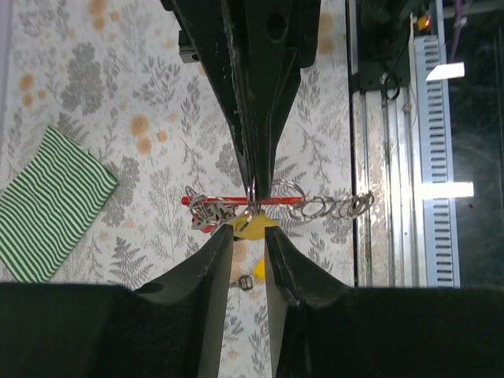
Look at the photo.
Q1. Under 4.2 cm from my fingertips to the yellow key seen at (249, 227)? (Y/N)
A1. Y

